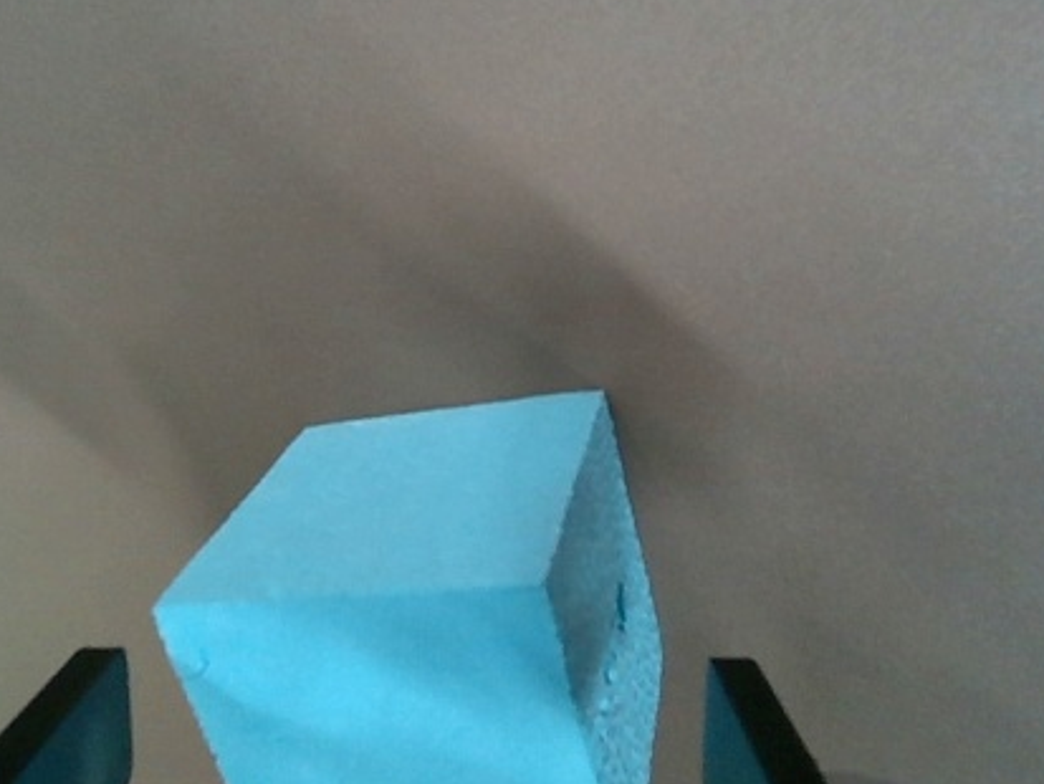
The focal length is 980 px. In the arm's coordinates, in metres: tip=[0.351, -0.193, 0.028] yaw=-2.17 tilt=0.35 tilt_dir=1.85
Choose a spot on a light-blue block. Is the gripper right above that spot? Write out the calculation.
Light-blue block: pixel (413, 628)
Going straight down, the gripper lands at: (419, 705)
Error right in the picture ≈ 0.007 m
Error up in the picture ≈ 0.031 m
Picture right, in the arm's axes = (cos(yaw), sin(yaw)) = (cos(-2.17), sin(-2.17)) = (-0.564, -0.826)
Picture up, in the arm's axes = (-sin(yaw), cos(yaw)) = (0.826, -0.564)
Move = error right × picture right + error up × picture up = 0.007 × (-0.564, -0.826) + 0.031 × (0.826, -0.564) = (0.022, -0.023) m
Goal = tip + move = (0.351, -0.193) + (0.022, -0.023) = (0.373, -0.216) m
Distance to move = √(0.022² + (-0.023)²) = 0.032 m
Lined up (within 0.02 m)? 0.032 ≥ 0.02, so no
